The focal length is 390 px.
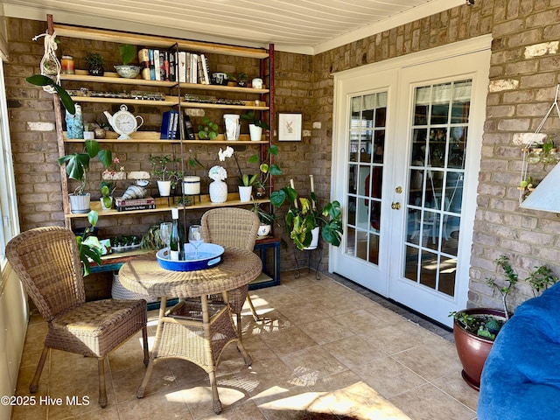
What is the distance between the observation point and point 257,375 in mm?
2559

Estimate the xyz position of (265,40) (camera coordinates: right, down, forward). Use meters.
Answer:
(-0.15, -1.77, 4.05)

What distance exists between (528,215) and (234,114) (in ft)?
9.42

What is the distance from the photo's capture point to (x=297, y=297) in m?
3.90

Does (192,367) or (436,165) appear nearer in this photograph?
(192,367)

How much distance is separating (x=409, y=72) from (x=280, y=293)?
2427 millimetres

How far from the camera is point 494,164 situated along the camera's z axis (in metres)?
2.66

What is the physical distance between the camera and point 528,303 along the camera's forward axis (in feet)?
5.91

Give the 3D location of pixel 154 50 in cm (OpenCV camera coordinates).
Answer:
(-114, -144, 350)

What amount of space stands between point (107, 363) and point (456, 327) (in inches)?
93.8

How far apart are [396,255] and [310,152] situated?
64.8 inches

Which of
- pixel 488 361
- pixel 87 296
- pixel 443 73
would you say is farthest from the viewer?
pixel 87 296

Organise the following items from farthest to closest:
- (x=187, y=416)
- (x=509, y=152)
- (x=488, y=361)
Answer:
(x=509, y=152) → (x=187, y=416) → (x=488, y=361)

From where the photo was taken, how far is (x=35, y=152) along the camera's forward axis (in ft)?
10.8

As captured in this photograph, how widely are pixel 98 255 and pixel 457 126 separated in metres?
3.05

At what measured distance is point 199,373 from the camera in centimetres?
259

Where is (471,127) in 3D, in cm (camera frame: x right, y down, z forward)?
(143, -62, 289)

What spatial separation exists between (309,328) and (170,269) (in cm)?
145

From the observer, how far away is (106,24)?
134 inches

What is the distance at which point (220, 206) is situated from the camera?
3949 millimetres

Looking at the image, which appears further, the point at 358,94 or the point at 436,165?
the point at 358,94

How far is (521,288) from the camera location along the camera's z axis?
2.55 m

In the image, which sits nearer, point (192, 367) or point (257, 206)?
point (192, 367)
